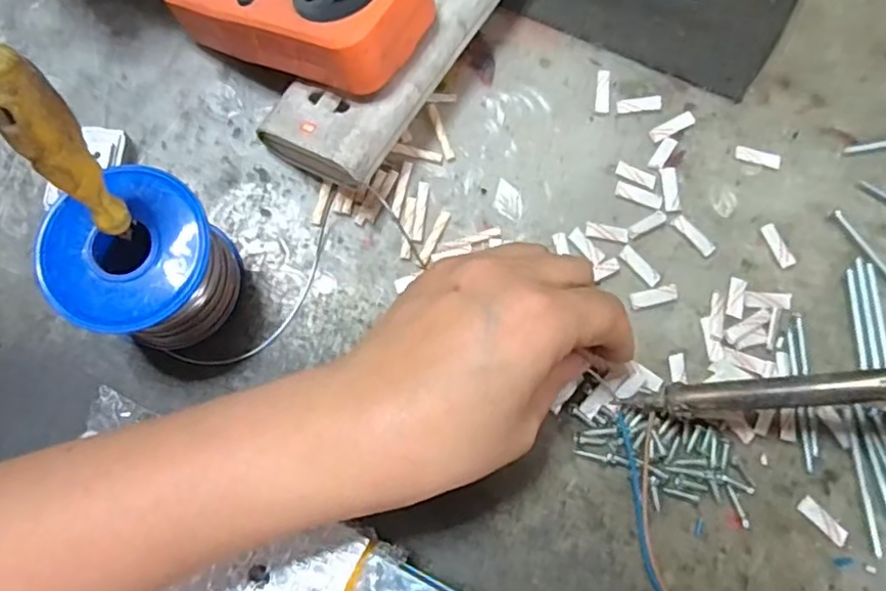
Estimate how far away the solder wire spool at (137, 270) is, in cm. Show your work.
Edge pixels: (34, 260), (241, 261)
Real size ≈ 8.8 cm
Size in pixels = √((241 − 34)² + (261 − 260)²) = 207 px
Focal length ≈ 620 px
Depth = focal length × real size / size in pixels = 620 × 8.8 / 207 = 26.4 cm
